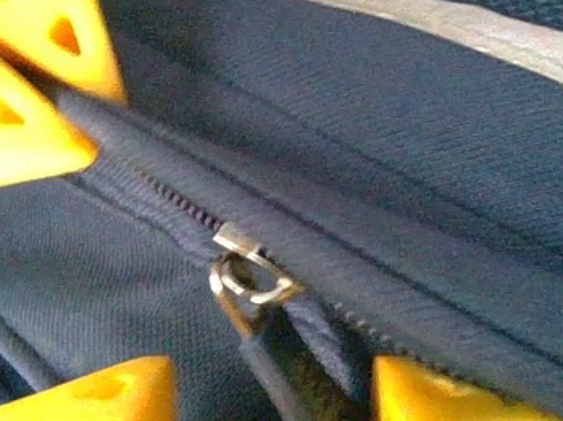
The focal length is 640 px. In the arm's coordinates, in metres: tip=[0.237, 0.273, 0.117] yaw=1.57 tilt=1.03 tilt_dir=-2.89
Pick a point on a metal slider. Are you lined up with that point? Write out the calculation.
Metal slider: at (247, 278)
Where the gripper would land if lowered straight down: (275, 388)
Error right in the image: about 0.002 m
Error up in the image: about 0.012 m
Image right, in the arm's axes = (cos(yaw), sin(yaw)) = (cos(1.57), sin(1.57)) = (0.001, 1.000)
Image up, in the arm's axes = (-sin(yaw), cos(yaw)) = (-1.000, 0.001)
Move = error right * image right + error up * image up = 0.002 * (0.001, 1.000) + 0.012 * (-1.000, 0.001) = (-0.012, 0.002) m
Goal = tip + move = (0.237, 0.273) + (-0.012, 0.002) = (0.225, 0.275) m
Distance to move = sqrt((-0.012)^2 + 0.002^2) = 0.012 m
Lined up (within 0.02 m)? 0.012 < 0.02, so yes
